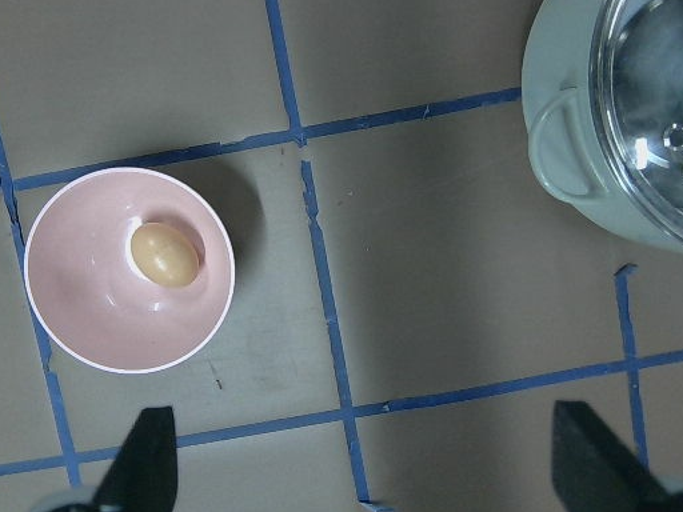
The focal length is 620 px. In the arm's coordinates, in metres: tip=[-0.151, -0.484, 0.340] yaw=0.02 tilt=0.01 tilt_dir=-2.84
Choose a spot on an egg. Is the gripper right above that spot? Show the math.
Egg: pixel (164, 254)
Going straight down, the gripper lands at: (331, 224)
Error right in the picture: about -0.126 m
Error up in the picture: about -0.015 m
Picture right, in the arm's axes = (cos(yaw), sin(yaw)) = (cos(0.02), sin(0.02)) = (1.000, 0.020)
Picture up, in the arm's axes = (-sin(yaw), cos(yaw)) = (-0.020, 1.000)
Move = error right * picture right + error up * picture up = -0.126 * (1.000, 0.020) + (-0.015) * (-0.020, 1.000) = (-0.126, -0.018) m
New position = tip + move = (-0.151, -0.484) + (-0.126, -0.018) = (-0.277, -0.502) m
Length of the move = sqrt((-0.126)^2 + (-0.018)^2) = 0.127 m
Lined up (within 0.02 m)? 0.127 >= 0.02, so no
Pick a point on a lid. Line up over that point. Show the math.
Lid: pixel (662, 74)
Going straight down, the gripper lands at: (331, 224)
Error right in the picture: about 0.240 m
Error up in the picture: about 0.115 m
Picture right, in the arm's axes = (cos(yaw), sin(yaw)) = (cos(0.02), sin(0.02)) = (1.000, 0.020)
Picture up, in the arm's axes = (-sin(yaw), cos(yaw)) = (-0.020, 1.000)
Move = error right * picture right + error up * picture up = 0.240 * (1.000, 0.020) + 0.115 * (-0.020, 1.000) = (0.238, 0.120) m
New position = tip + move = (-0.151, -0.484) + (0.238, 0.120) = (0.087, -0.364) m
Length of the move = sqrt(0.238^2 + 0.120^2) = 0.267 m
Lined up already (within 0.02 m)? 0.267 >= 0.02, so no
